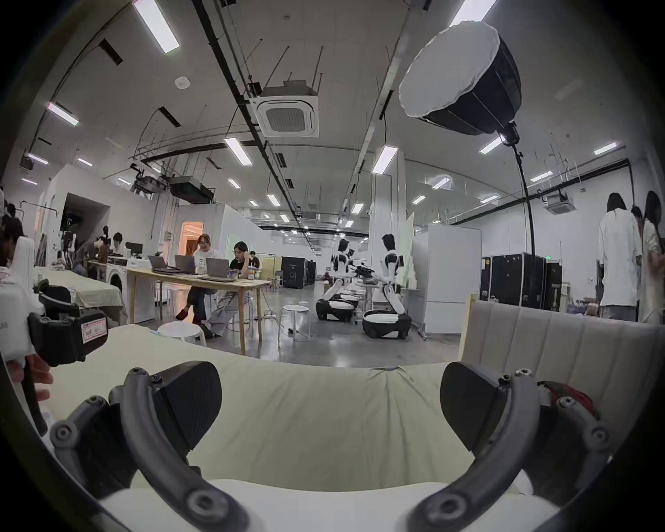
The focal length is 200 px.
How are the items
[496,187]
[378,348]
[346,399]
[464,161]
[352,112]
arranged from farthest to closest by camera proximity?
[496,187] > [464,161] > [352,112] > [378,348] > [346,399]

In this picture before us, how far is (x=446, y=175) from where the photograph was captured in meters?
6.238

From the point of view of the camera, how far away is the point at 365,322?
2.769m

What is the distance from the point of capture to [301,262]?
315.07 inches

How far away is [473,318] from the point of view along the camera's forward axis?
2.678 ft

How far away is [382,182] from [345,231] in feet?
10.264

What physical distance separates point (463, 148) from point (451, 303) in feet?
16.880

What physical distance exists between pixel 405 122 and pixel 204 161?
24.734ft

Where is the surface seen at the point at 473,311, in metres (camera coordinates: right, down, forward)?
(0.721, 0.231, 0.825)

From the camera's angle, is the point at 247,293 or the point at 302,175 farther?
the point at 302,175

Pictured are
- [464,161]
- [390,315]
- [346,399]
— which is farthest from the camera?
[464,161]

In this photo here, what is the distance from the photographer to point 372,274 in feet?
8.657

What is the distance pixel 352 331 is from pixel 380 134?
17.610 ft

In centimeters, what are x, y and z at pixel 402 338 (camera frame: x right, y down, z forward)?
(101.4, 104.7, 261.9)

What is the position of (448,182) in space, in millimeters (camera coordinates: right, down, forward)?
(4592, -3305, 6483)

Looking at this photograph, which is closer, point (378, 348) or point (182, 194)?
point (378, 348)

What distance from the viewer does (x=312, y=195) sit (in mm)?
8589

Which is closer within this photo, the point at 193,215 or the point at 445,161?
the point at 445,161

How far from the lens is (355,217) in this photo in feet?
27.220

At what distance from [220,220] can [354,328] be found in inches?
231.12

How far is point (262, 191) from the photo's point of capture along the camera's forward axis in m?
8.083

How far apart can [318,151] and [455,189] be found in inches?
218.70

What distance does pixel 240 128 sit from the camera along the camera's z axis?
14.369 feet
